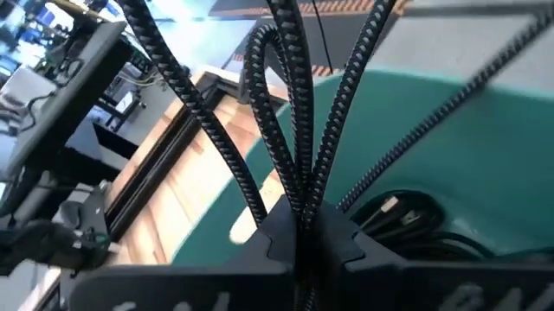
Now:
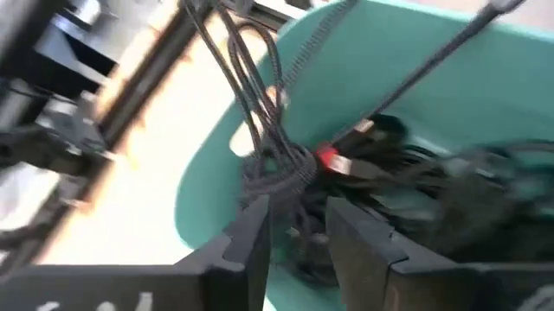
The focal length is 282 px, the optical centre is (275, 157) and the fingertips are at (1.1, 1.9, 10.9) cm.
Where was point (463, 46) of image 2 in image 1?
[460, 109]
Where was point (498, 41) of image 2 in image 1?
[501, 105]
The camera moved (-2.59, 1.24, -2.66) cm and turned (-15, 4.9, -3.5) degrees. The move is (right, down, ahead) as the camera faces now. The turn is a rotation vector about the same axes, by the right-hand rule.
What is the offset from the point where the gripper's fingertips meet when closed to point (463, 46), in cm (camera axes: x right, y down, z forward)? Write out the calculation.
Match in image 1: (460, 109)
Lens distortion: small
Without the rotation = (460, 109) rotated by (15, -4.9, 3.5) degrees = (444, 44)
Disparity in x = 444 − 463 = -19 px
Pixels from centre = 444 − 275 = 169 px
Depth = (focal length × move right − pixels from centre × move ahead) ÷ disparity = (282 × (-2.59) − 169 × (-2.66)) ÷ (-19) = (-730.38 − (-449.54)) ÷ (-19) = -280.84 ÷ (-19) = 14.8 cm
Right of the camera ≈ 10.1 cm
Down from the camera ≈ -5.9 cm
From the fingertips = (right, down, depth) − fingertips = (10.1, -5.9, 14.8) − (1.1, 1.9, 10.9) = (9.0, -7.8, 3.9) cm
Between the fingers? no
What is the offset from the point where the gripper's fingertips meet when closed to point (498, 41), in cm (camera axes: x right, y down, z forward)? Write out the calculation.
Match in image 1: (501, 105)
Lens distortion: small
Without the rotation = (501, 105) rotated by (15, -4.9, 3.5) degrees = (484, 43)
Disparity in x = 484 − 498 = -14 px
Pixels from centre = 484 − 275 = 209 px
Depth = (focal length × move right − pixels from centre × move ahead) ÷ disparity = (282 × (-2.59) − 209 × (-2.66)) ÷ (-14) = (-730.38 − (-555.94)) ÷ (-14) = -174.44 ÷ (-14) = 12.5 cm
Right of the camera ≈ 10.1 cm
Down from the camera ≈ -5.2 cm
From the fingertips = (right, down, depth) − fingertips = (10.1, -5.2, 12.5) − (1.1, 1.9, 10.9) = (9.0, -7.1, 1.6) cm
Between the fingers? no
